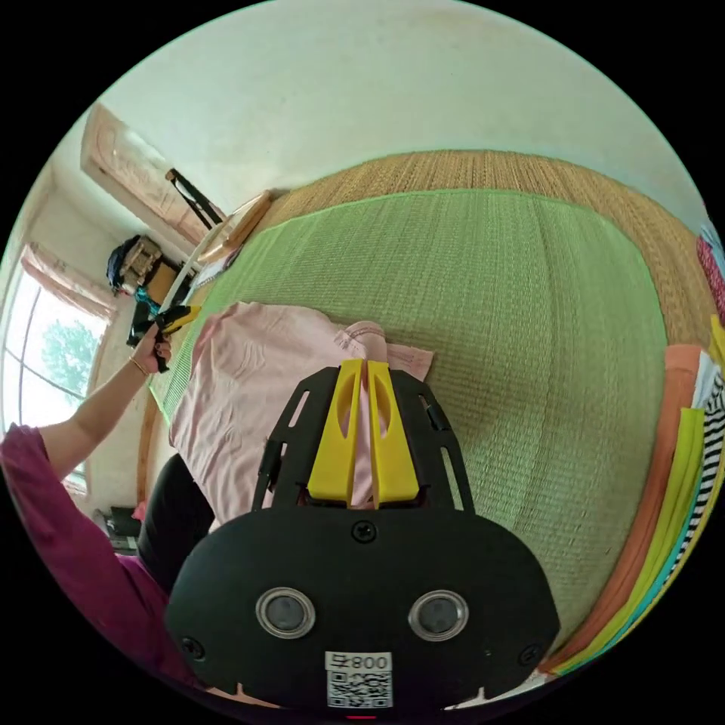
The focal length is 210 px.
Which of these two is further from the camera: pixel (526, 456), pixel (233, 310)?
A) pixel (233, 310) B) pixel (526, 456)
A) pixel (233, 310)

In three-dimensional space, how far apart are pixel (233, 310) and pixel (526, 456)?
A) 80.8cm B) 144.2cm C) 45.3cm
A) 80.8cm

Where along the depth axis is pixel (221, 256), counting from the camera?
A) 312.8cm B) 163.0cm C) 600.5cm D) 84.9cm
D) 84.9cm

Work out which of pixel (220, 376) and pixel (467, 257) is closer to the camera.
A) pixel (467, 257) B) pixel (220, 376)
A) pixel (467, 257)

